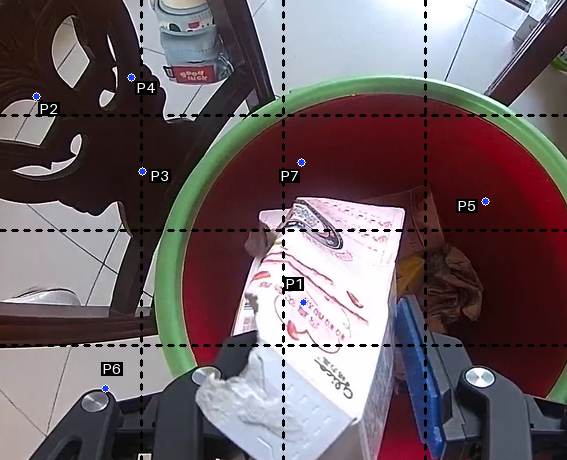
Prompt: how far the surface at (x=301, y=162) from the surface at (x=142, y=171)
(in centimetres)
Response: Approx. 16.9 cm.

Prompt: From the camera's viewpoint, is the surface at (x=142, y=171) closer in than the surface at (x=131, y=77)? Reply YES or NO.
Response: NO.

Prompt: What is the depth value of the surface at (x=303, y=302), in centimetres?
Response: Approx. 8.8 cm.

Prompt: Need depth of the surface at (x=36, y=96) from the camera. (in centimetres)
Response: Approx. 19.8 cm.

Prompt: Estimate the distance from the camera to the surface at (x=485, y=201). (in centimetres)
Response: Approx. 23.8 cm.

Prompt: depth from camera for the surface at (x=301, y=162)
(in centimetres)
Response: Approx. 24.2 cm.

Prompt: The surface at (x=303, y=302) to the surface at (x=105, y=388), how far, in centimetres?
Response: Approx. 100.2 cm.

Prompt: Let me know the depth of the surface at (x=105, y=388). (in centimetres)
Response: Approx. 86.2 cm.

